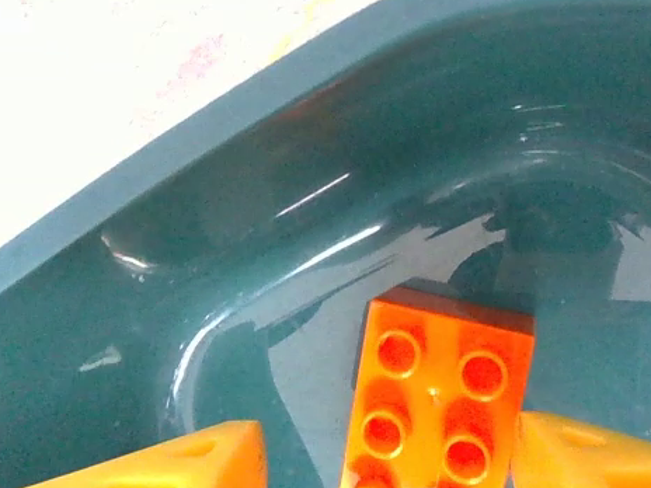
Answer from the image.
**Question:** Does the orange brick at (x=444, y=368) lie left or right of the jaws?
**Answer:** right

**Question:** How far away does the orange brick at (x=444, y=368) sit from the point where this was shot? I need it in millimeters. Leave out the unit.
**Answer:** 103

